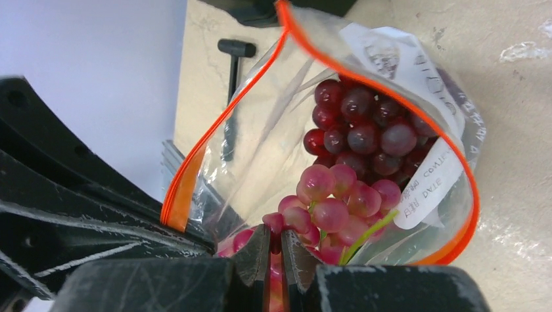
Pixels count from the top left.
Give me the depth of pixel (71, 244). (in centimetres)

14 centimetres

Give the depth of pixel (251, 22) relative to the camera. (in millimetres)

271 millimetres

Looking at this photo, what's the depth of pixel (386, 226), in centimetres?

17 centimetres

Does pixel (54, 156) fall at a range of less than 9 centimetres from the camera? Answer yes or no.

no

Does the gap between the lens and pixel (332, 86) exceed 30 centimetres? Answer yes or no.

no

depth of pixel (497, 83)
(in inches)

9 inches

